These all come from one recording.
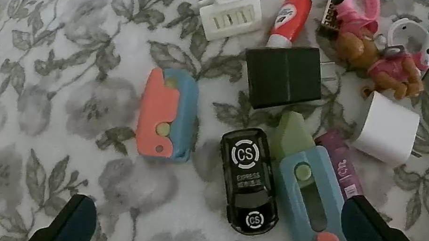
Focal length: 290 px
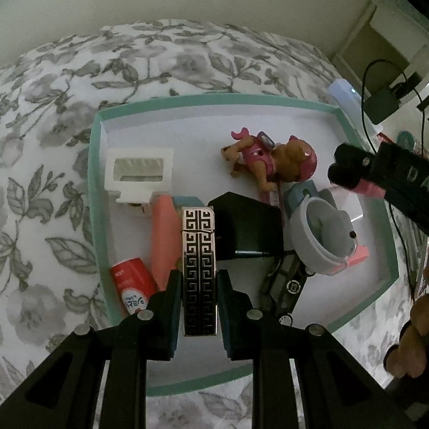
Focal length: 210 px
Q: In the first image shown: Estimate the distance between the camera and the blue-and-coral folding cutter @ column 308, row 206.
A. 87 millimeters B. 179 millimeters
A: B.
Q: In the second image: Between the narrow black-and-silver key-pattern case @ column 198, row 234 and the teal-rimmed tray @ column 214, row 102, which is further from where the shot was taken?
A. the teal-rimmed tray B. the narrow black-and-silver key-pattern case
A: A.
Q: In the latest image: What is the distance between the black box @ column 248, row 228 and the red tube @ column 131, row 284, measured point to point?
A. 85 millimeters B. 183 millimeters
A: A.
